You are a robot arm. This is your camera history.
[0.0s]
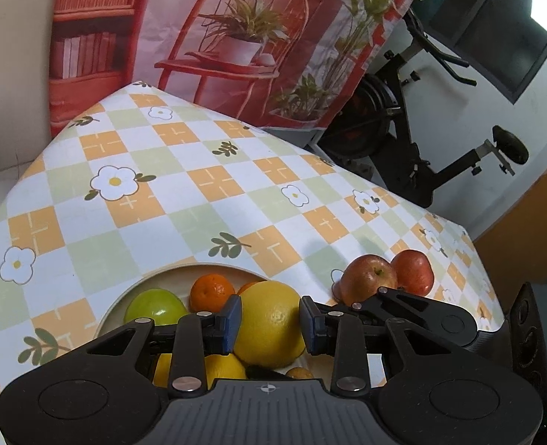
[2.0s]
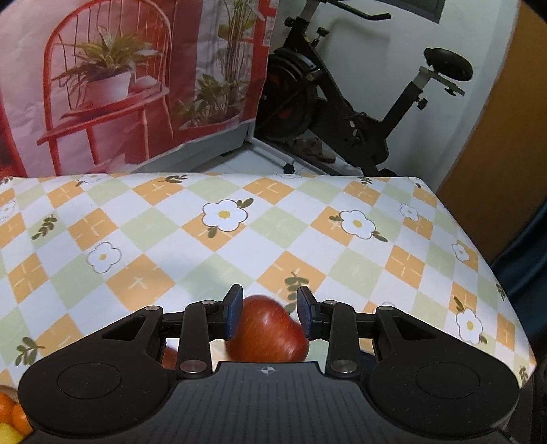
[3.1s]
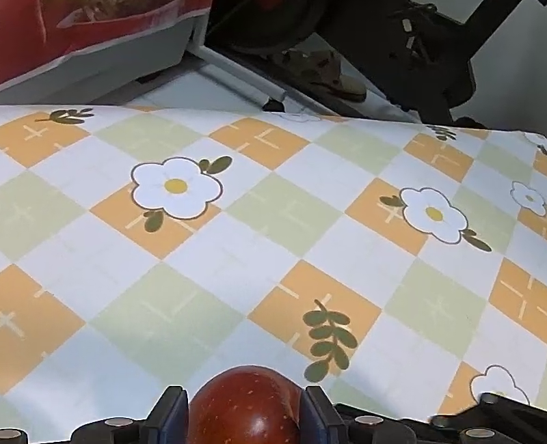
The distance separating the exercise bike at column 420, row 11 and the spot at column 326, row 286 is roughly 80.1 centimetres.
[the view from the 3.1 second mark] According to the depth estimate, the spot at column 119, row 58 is 104.2 centimetres from the camera.
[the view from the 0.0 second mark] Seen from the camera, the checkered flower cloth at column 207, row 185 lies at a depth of 33.2 centimetres.
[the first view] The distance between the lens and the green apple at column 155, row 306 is 16.7 centimetres.
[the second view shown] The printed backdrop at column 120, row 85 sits 56.3 centimetres from the camera.
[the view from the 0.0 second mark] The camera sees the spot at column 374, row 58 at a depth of 110.1 centimetres.
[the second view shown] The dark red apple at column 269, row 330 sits 16.8 centimetres from the camera.
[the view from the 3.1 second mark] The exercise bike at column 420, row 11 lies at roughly 90.1 centimetres from the camera.
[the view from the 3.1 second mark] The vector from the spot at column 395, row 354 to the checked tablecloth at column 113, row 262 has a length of 15.8 centimetres.
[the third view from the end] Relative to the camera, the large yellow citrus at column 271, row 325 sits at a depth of 14.9 centimetres.
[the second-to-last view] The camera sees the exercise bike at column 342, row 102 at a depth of 87.2 centimetres.
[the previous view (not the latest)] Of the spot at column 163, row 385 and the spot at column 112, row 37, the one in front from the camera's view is the spot at column 163, row 385.
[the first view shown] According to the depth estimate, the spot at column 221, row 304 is 20.8 centimetres from the camera.
